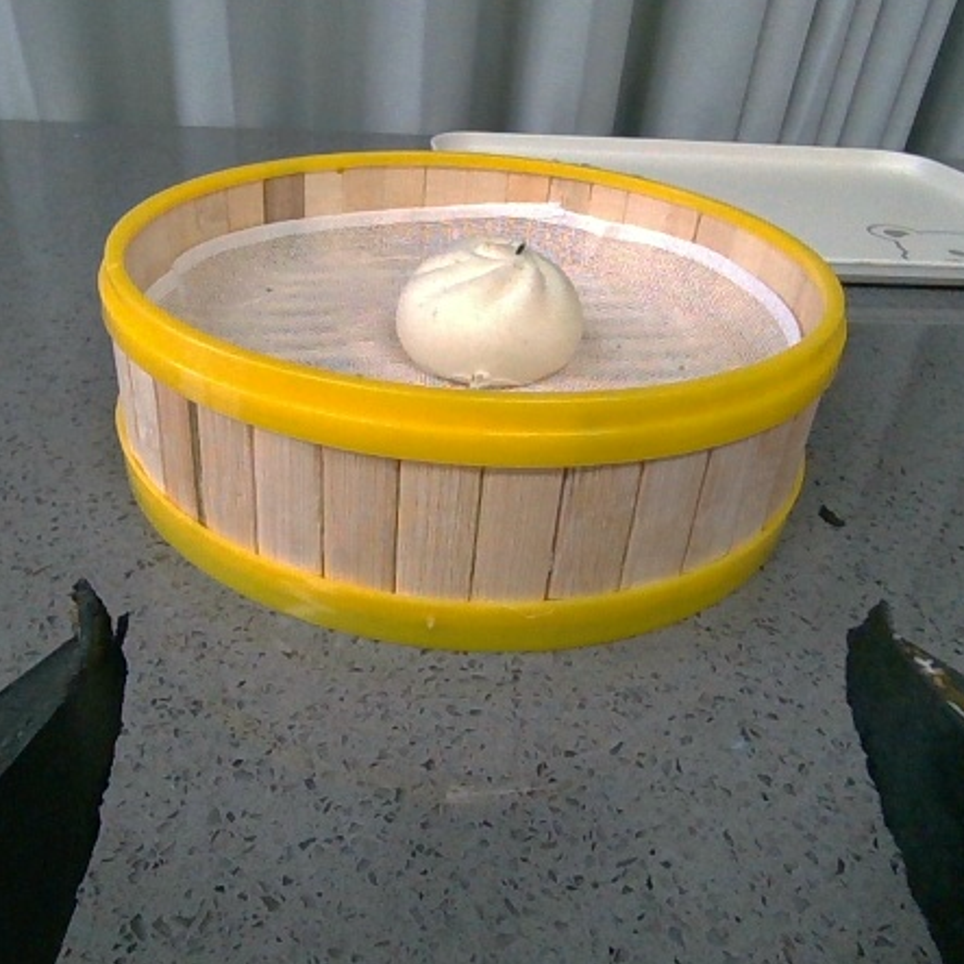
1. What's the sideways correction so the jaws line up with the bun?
right 1.9 cm
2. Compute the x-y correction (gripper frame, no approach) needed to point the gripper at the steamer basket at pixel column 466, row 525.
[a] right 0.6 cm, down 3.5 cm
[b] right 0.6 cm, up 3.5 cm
[a] right 0.6 cm, down 3.5 cm
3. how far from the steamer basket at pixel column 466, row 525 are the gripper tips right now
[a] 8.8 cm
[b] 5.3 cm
[a] 8.8 cm
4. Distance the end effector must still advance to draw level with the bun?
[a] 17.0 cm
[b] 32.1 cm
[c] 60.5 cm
[a] 17.0 cm
